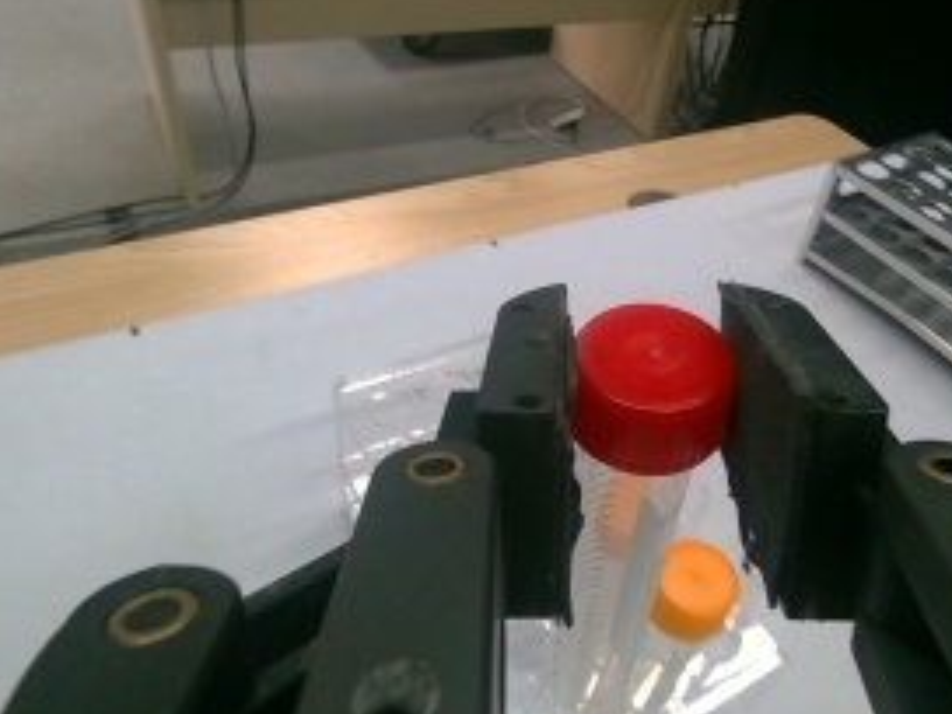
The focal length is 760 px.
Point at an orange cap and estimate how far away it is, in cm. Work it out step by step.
Location: (698, 593)
Edges: (685, 637), (711, 546)
Size in the image = √((711 - 685)² + (637 - 546)²) = 95 px
Physical size ≈ 2.1 cm
Distance = focal length × physical size / size in the image = 760 × 2.1 / 95 = 16.8 cm
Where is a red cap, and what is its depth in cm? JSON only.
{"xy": [656, 379], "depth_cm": 9.7}
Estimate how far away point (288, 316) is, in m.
0.39
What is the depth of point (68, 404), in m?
0.33
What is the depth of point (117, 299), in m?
0.41
